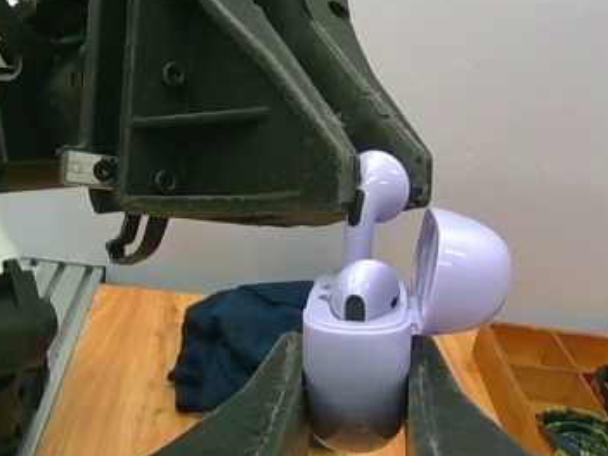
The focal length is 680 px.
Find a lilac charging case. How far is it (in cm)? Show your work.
Location: (355, 361)
Edge pixels: (308, 415), (471, 219)
Size in pixels = sqrt((471 - 308)**2 + (415 - 219)**2) = 255 px
Real size ~ 4.7 cm
Depth = focal length * real size / size in pixels = 680 * 4.7 / 255 = 12.5 cm
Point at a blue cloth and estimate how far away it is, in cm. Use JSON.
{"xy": [229, 332], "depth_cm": 63.1}
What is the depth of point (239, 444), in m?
0.09
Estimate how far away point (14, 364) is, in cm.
45.6
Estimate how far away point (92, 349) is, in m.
0.66
